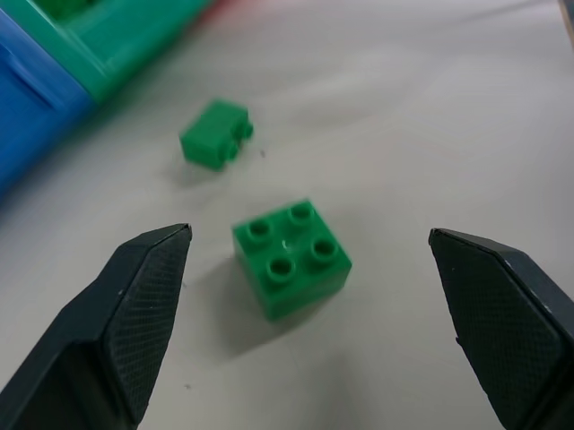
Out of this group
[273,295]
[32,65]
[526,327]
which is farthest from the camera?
[32,65]

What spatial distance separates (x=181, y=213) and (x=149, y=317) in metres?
0.09

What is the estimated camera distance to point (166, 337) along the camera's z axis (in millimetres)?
82

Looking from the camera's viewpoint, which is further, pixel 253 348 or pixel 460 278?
pixel 253 348

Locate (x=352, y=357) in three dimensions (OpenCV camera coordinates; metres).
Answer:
(0.022, 0.048, 0.119)

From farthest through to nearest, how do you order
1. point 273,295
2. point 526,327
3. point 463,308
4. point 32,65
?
point 32,65 > point 273,295 > point 463,308 > point 526,327

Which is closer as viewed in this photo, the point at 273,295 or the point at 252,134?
the point at 273,295

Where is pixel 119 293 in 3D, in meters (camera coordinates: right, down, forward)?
(-0.029, 0.013, 0.062)

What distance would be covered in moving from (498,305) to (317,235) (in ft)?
0.20

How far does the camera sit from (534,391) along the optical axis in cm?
6.2

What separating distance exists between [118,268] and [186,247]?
3.1 centimetres

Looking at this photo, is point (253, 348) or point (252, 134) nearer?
point (253, 348)

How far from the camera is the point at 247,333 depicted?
0.408 feet

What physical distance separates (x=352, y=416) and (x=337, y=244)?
0.05 m

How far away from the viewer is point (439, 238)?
0.10 meters

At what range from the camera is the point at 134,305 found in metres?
0.07

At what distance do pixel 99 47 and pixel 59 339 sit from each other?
0.15 metres

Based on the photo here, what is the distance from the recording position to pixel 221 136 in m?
0.16

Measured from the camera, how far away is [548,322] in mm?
59

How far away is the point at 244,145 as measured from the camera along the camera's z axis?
0.18 m

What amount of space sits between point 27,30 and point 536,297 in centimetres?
19.7

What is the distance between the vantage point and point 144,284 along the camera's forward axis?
0.07 meters

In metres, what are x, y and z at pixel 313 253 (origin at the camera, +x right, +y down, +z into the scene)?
(0.009, 0.012, 0.114)
